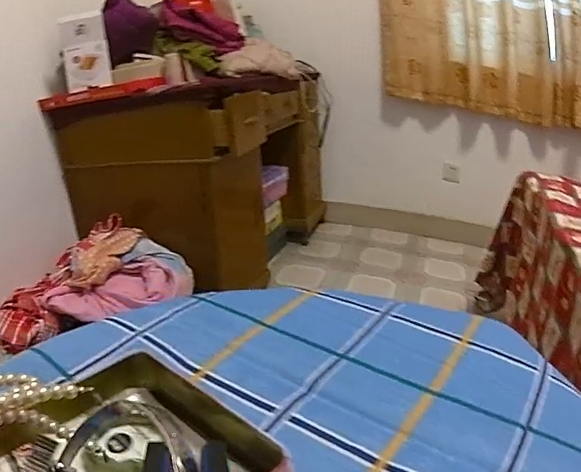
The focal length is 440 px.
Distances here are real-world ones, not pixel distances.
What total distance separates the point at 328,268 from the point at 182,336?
1.541 metres

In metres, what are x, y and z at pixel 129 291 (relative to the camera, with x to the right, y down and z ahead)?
(-0.442, 0.146, 1.147)

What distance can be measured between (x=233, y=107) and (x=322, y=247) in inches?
42.00

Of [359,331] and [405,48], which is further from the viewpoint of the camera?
[405,48]

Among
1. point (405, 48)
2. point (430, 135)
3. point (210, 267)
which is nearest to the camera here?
point (210, 267)

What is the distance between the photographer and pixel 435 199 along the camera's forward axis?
86.28 inches

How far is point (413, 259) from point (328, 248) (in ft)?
1.322

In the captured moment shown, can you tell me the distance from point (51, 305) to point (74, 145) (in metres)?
0.545

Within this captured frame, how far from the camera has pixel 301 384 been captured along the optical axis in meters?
0.314

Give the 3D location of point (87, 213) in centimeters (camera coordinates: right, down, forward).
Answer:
(-67.9, -9.7, 138.7)

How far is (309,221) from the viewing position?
2.134 m

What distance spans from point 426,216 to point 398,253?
0.322 metres

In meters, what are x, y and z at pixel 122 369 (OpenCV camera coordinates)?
(-0.117, 0.093, 0.281)

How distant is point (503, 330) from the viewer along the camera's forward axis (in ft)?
1.258

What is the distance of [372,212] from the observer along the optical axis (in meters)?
2.316

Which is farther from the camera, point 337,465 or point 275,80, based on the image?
point 275,80

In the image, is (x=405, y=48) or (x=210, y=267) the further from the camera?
(x=405, y=48)

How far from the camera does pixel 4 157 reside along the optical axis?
3.647 ft

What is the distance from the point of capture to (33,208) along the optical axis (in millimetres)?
1233

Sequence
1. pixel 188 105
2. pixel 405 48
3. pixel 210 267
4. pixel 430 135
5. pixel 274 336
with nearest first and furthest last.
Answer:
pixel 274 336
pixel 188 105
pixel 210 267
pixel 405 48
pixel 430 135

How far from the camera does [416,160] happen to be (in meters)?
2.147

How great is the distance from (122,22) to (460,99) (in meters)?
1.450

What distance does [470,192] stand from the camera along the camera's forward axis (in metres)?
2.106
